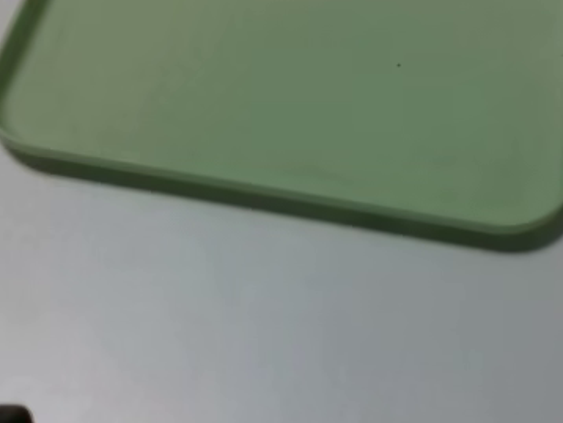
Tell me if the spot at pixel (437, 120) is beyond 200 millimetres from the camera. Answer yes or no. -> Yes.
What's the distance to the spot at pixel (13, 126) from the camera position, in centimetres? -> 44.6 centimetres.
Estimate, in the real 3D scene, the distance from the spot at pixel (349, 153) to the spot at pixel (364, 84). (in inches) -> 1.6 inches.
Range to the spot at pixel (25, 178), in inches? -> 17.1 inches.
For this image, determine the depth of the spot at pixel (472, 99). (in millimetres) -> 444 millimetres.
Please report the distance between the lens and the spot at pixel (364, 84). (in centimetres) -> 45.2 centimetres.
